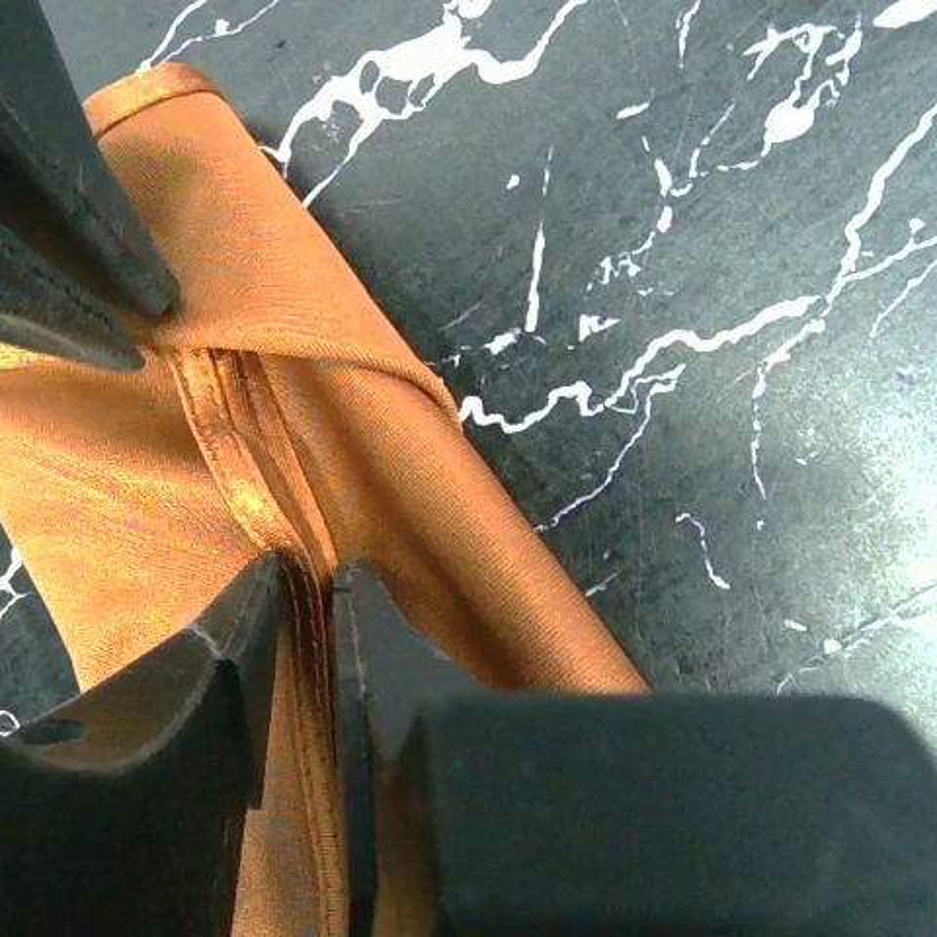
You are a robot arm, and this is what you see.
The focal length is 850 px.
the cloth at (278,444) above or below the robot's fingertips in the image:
above
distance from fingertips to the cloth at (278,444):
2.4 centimetres
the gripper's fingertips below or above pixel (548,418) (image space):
below
